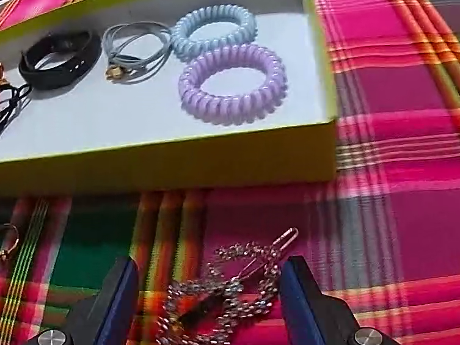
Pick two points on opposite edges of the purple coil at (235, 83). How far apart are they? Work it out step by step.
True size ~ 5.3 cm
Opposite edges: (180, 93), (286, 75)
Size in pixels = sqrt((286 - 180)**2 + (93 - 75)**2) = 108 px
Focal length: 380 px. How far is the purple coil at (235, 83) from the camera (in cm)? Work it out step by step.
Depth = focal length * true size / size in pixels = 380 * 5.3 / 108 = 18.6 cm
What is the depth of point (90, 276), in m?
0.145
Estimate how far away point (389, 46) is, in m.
0.180
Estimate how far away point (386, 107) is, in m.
0.156
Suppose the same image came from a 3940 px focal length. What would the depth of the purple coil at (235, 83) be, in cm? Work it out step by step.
Depth = focal length * true size / size in pixels = 3940 * 5.3 / 108 = 193.4 cm
